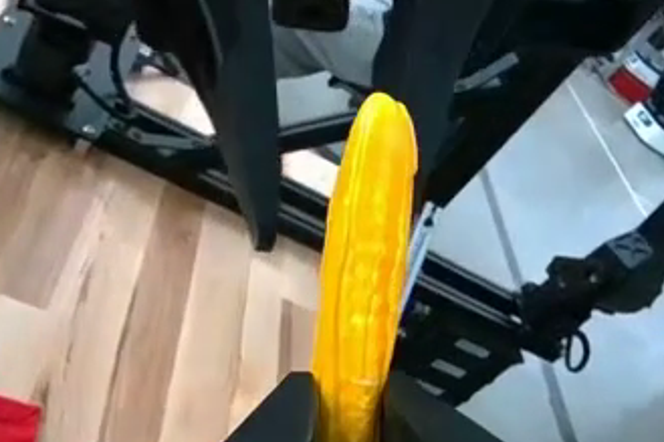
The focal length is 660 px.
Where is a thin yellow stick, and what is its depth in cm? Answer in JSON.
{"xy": [370, 267], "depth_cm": 10.2}
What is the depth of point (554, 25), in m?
0.19
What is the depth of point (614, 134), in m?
5.33
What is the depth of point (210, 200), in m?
0.65
